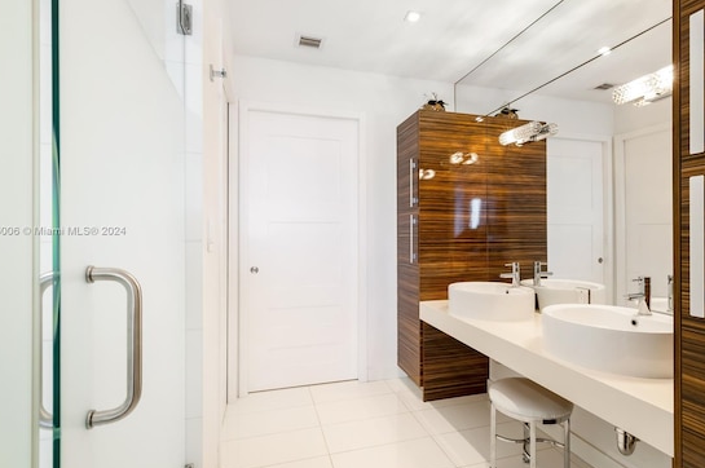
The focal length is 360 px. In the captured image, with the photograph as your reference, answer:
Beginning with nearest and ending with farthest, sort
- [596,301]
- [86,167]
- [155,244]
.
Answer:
[86,167]
[155,244]
[596,301]

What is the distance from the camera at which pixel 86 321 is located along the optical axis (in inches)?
29.0

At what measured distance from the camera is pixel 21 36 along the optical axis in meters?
0.46

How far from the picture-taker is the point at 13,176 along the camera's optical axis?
450 millimetres

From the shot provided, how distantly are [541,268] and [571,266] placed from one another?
227mm

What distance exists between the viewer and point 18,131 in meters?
0.46

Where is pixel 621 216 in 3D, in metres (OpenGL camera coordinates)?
(1.24, 0.08, -1.59)

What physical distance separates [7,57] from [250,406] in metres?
2.52

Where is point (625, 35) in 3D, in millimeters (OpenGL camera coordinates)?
(1215, 882, -1528)

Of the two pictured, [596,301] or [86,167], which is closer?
[86,167]

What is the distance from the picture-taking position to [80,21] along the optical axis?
673 mm

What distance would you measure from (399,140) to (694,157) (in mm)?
2164

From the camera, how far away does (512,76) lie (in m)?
2.26

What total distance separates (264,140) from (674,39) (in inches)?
93.9

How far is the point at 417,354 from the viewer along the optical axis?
252cm

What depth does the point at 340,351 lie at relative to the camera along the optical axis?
9.51ft

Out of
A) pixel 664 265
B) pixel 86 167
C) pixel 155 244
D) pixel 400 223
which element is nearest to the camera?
pixel 86 167

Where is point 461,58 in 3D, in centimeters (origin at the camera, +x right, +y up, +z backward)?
(79, 126, -255)

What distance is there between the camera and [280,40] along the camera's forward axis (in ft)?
7.95

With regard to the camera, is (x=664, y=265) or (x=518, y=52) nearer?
(x=664, y=265)

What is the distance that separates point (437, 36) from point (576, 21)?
0.81m

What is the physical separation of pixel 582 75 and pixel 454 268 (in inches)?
53.9

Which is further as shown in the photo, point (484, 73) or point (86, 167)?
point (484, 73)
